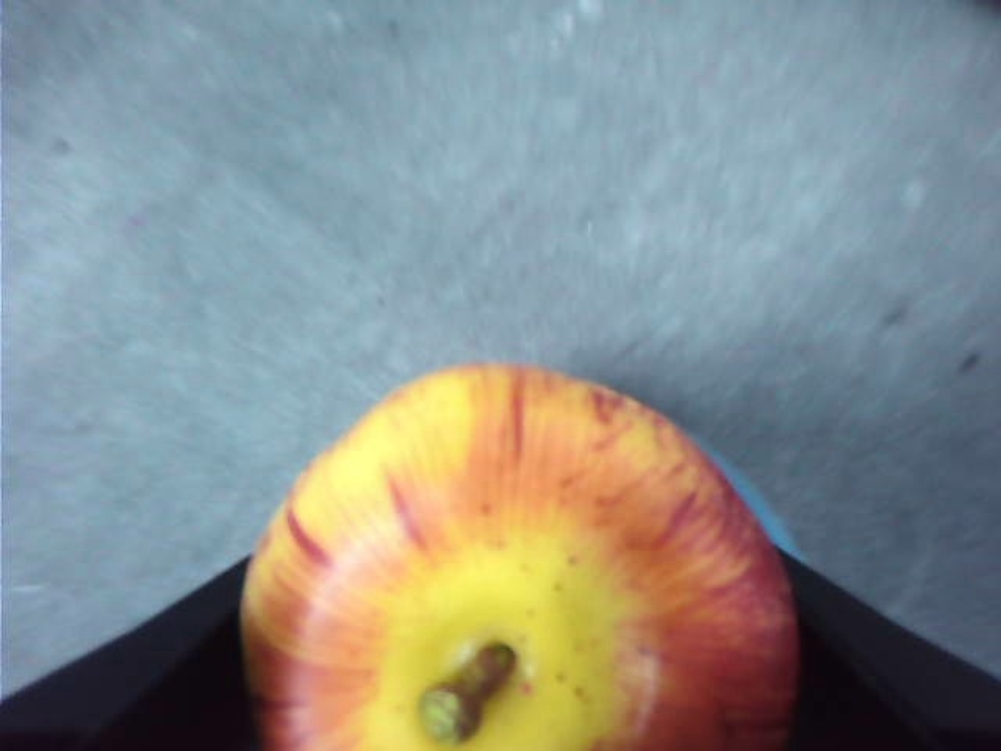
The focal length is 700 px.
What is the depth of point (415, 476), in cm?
7.6
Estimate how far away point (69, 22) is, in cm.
25.7
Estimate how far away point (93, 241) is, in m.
0.23
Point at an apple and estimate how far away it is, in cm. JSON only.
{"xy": [518, 579], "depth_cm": 7.4}
